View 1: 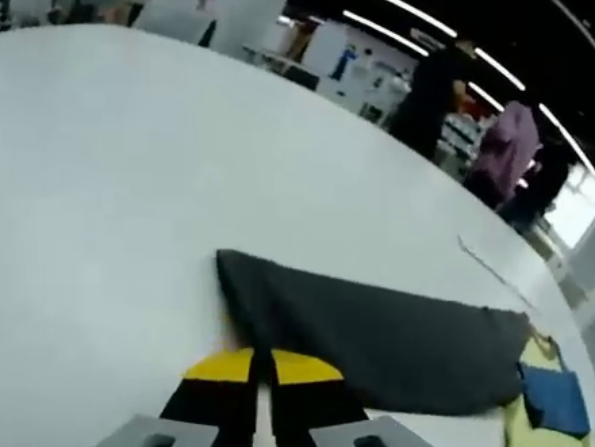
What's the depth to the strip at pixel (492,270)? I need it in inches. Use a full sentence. From where the picture was taken, the strip at pixel (492,270) is about 16.7 in away.
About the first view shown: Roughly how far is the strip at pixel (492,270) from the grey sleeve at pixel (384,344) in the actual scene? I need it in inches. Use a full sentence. A straight line from the strip at pixel (492,270) to the grey sleeve at pixel (384,344) would be 14.8 in long.
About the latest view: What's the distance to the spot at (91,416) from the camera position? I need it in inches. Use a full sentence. The camera is separated from the spot at (91,416) by 3.0 in.
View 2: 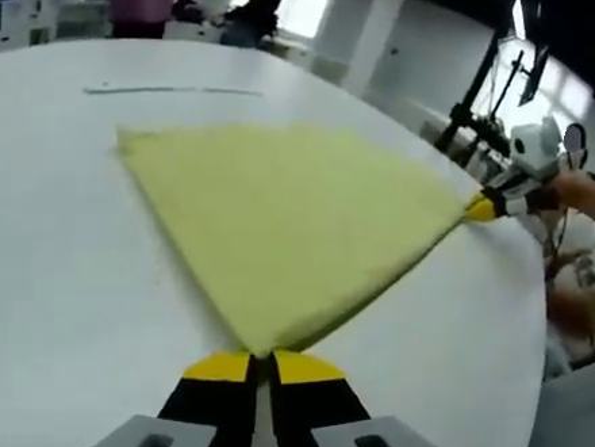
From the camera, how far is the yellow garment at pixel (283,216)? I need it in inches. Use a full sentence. The distance between the lens and the yellow garment at pixel (283,216) is 8.1 in.
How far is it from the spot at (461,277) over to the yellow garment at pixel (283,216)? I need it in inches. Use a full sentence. The vector from the spot at (461,277) to the yellow garment at pixel (283,216) has a length of 7.3 in.
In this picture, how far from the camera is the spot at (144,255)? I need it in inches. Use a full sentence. The range from the camera to the spot at (144,255) is 5.5 in.
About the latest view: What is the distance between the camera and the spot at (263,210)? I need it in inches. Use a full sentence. In camera coordinates, the spot at (263,210) has a depth of 8.0 in.
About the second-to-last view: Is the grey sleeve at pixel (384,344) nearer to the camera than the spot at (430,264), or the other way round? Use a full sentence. Comparing how far the spot at (430,264) and the grey sleeve at pixel (384,344) are from the camera, the nearer is the grey sleeve at pixel (384,344).
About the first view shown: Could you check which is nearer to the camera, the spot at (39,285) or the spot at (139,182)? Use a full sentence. Looking at the spot at (39,285) and the spot at (139,182), what sits nearer the lens is the spot at (39,285).
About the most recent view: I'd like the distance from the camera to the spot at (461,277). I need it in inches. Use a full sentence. From where the picture was taken, the spot at (461,277) is about 9.6 in away.
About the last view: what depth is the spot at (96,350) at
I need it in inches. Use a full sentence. The camera is separated from the spot at (96,350) by 3.6 in.
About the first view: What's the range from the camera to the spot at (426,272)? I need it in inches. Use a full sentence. The depth of the spot at (426,272) is 11.7 in.
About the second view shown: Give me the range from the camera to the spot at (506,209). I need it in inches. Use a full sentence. Looking through the camera, the spot at (506,209) is about 12.3 in away.
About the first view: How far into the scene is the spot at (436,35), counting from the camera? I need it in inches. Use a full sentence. From where the picture was taken, the spot at (436,35) is about 183.4 in away.
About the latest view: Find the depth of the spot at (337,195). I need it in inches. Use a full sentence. The spot at (337,195) is at a depth of 10.2 in.
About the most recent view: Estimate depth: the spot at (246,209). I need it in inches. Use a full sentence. Seen from the camera, the spot at (246,209) lies at a depth of 7.8 in.
